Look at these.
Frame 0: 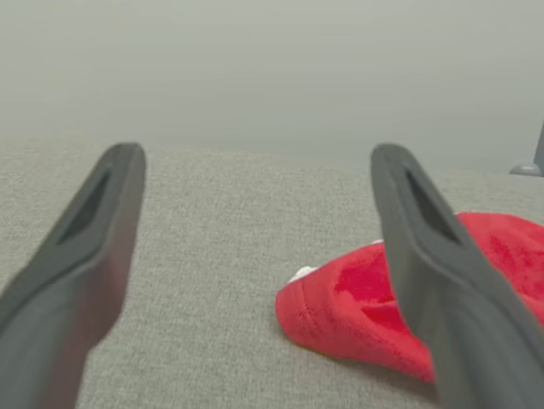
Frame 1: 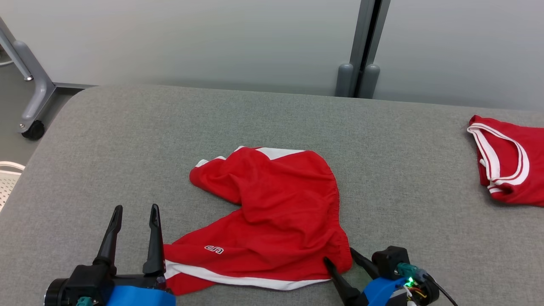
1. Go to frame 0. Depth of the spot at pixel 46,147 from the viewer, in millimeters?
510 millimetres.
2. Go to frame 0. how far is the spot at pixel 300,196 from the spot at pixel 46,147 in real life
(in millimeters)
234 millimetres.
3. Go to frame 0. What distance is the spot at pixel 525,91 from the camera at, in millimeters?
732 millimetres.
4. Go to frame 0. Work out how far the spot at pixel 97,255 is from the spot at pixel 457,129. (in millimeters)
750 millimetres.
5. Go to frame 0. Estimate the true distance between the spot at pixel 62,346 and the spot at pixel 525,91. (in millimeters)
762 millimetres.
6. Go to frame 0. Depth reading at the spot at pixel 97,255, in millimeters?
77 millimetres.
